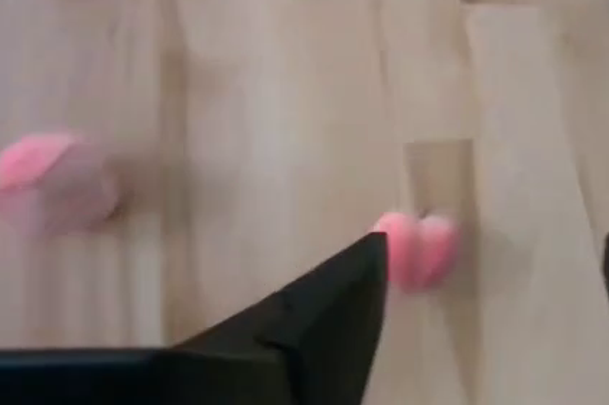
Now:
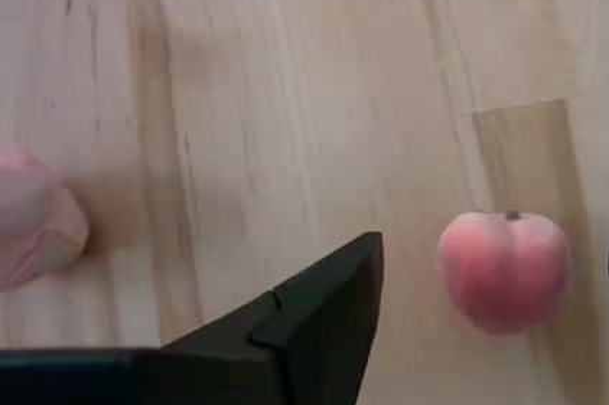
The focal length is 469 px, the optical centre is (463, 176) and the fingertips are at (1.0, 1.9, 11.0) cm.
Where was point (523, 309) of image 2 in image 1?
[428, 277]
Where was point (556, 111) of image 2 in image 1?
[465, 147]
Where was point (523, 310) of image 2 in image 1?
[428, 278]
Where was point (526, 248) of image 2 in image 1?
[435, 237]
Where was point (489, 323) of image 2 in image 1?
[403, 282]
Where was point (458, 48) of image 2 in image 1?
[400, 95]
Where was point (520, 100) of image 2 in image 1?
[440, 136]
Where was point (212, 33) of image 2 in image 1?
[220, 62]
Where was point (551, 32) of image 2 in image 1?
[467, 92]
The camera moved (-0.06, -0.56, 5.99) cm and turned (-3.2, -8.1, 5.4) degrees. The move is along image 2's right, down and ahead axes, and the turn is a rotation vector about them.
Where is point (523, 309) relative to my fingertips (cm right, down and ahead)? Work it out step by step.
In image 1: (428, 277)
Lens distortion: small
With the camera's turn undone = (428, 277) rotated by (3.2, 8.1, -5.4) degrees = (503, 250)
Disparity in y = 250 - 309 = -59 px
Pixels from centre = 250 - 176 = 74 px
Depth = (focal length · move down - pixels from centre · move ahead) / disparity = (469 · (-0.56) - 74 · 5.99) / (-59) = (-262.64 - 443.26) / (-59) = -705.9 / (-59) = 12.0 cm
Right of the camera = (x - centre x) · depth / focal length = (523 - 463) · 12.0 / 469 = 1.5 cm
Down from the camera = (y - centre y) · depth / focal length = (309 - 176) · 12.0 / 469 = 3.4 cm
Offset = (right, down, depth) - fingertips = (1.5, 3.4, 12.0) - (1.0, 1.9, 11.0) = (0.5, 1.5, 1.0) cm
If I closed now, would that point be between the fingertips? maybe
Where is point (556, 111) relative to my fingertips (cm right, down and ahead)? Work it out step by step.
In image 1: (465, 147)
Lens distortion: small
With the camera's turn undone = (465, 147) rotated by (3.2, 8.1, -5.4) degrees = (528, 117)
Disparity in x = 528 - 556 = -28 px
Pixels from centre = 528 - 463 = 65 px
Depth = (focal length · move right - pixels from centre · move ahead) / disparity = (469 · (-0.06) - 65 · 5.99) / (-28) = (-28.14 - 389.35) / (-28) = -417.49 / (-28) = 14.9 cm
Right of the camera = (x - centre x) · depth / focal length = (556 - 463) · 14.9 / 469 = 3.0 cm
Down from the camera = (y - centre y) · depth / focal length = (111 - 176) · 14.9 / 469 = -2.1 cm
Offset = (right, down, depth) - fingertips = (3.0, -2.1, 14.9) - (1.0, 1.9, 11.0) = (2.0, -4.0, 3.9) cm
If I closed now, would that point be between the fingertips? no
